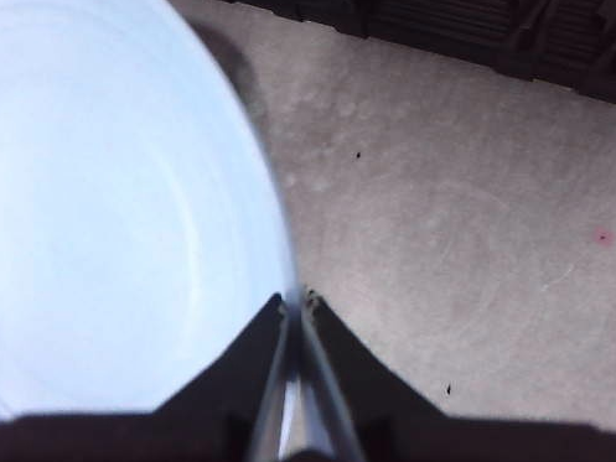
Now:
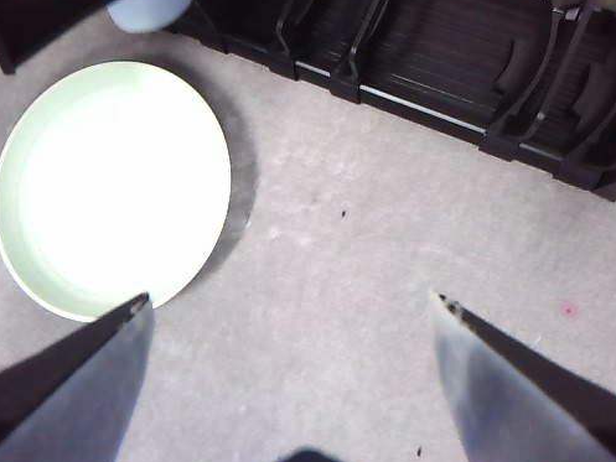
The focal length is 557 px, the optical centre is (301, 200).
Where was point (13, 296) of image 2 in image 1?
hidden
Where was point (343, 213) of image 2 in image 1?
[358, 155]
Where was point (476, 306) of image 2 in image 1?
[500, 239]
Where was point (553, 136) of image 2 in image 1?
[576, 47]
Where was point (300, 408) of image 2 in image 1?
hidden
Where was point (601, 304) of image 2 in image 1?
out of view
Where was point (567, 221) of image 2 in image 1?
[597, 140]
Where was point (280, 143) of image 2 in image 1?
[291, 88]
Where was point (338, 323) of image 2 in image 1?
[360, 266]
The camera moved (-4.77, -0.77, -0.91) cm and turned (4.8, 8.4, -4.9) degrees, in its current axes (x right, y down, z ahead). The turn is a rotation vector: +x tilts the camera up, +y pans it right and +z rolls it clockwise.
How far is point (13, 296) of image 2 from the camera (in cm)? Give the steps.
Match in image 1: hidden, so can't triangulate
Depth ≈ 45.8 cm
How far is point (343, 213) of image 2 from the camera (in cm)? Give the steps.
Match in image 1: (358, 155)
Lens distortion: small
Corrected for the turn = (358, 155) rotated by (-4.8, -8.4, 4.9) degrees = (278, 203)
Parallax in x = 278 − 343 = -65 px
Pixels from centre = 278 − 301 = -23 px
Depth = (focal length × move right − pixels from centre × move ahead) ÷ parallax = (557 × (-4.77) − (-23) × (-0.91)) ÷ (-65) = (-2656.89 − 20.93) ÷ (-65) = -2677.82 ÷ (-65) = 41.2 cm
